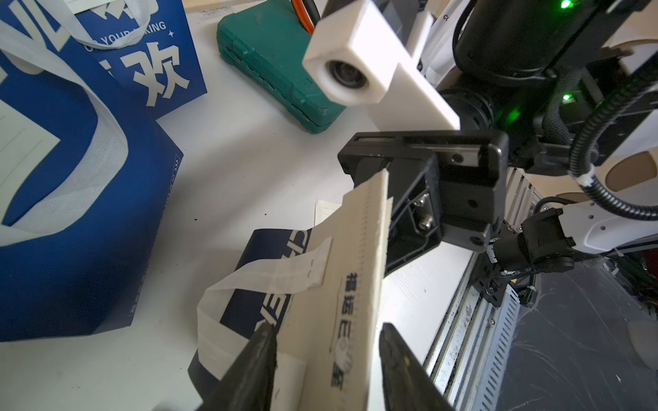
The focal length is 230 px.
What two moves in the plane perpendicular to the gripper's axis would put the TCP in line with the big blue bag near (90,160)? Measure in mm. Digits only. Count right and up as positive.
[-193, 34]
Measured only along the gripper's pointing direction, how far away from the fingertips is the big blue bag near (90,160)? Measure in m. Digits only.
0.119
